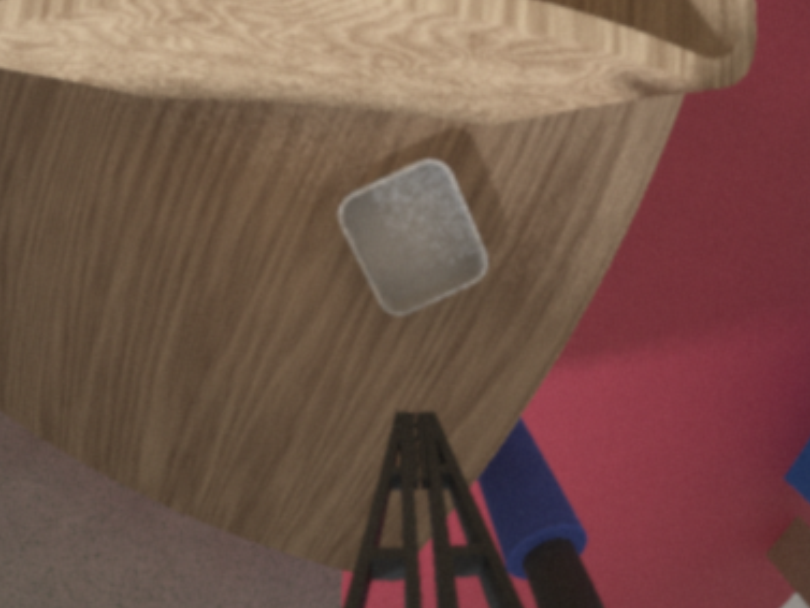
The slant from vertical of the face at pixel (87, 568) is 0 degrees.
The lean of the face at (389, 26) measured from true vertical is 0 degrees.
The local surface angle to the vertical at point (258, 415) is 90 degrees.
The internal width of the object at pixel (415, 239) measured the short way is 7.2 centimetres.
